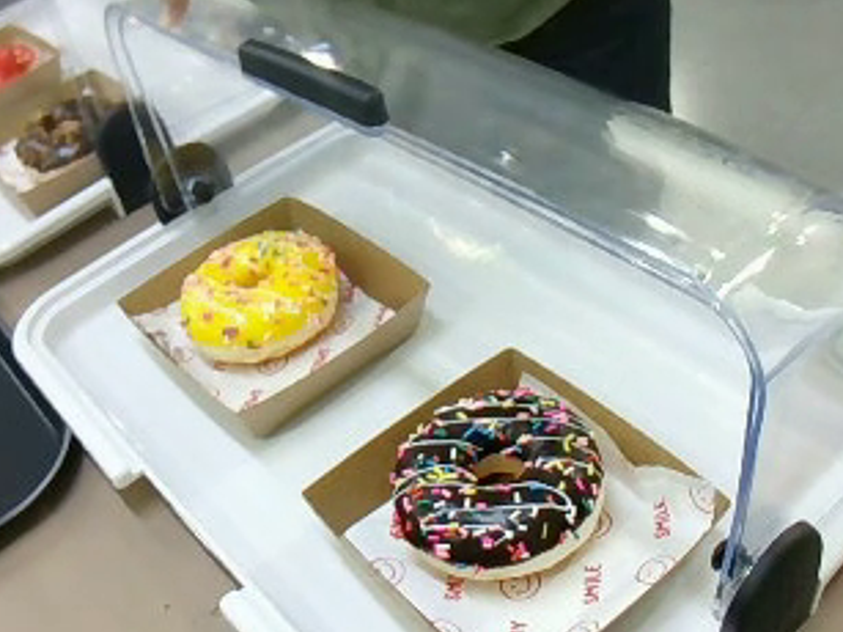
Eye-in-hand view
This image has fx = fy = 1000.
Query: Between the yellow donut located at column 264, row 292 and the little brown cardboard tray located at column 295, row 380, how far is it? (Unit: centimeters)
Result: 4.9 centimeters
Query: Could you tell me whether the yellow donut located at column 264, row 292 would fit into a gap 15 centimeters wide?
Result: yes
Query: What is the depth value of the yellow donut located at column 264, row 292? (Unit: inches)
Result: 20.4 inches
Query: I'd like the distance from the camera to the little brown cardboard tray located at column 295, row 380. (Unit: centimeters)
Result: 51.3 centimeters
